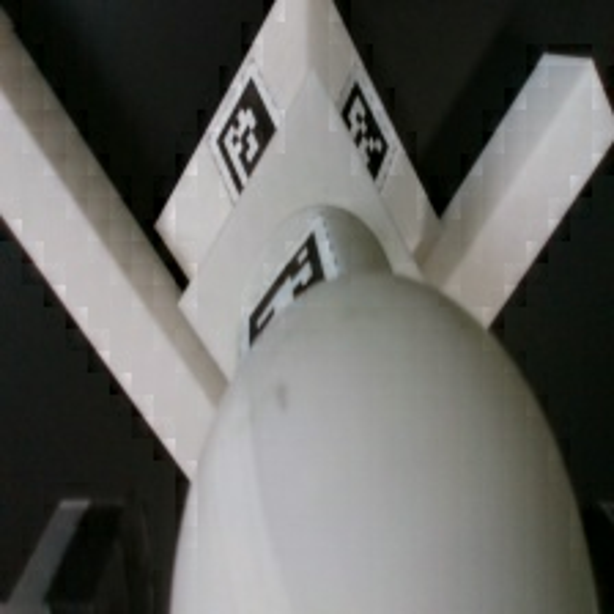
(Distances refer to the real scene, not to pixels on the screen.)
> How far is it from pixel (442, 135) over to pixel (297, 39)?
6.9 centimetres
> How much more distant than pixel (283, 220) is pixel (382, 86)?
5.5 centimetres
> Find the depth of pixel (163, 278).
17.8 centimetres
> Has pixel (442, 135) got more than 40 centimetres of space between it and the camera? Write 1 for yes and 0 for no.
0
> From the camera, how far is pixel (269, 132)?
16.4 centimetres
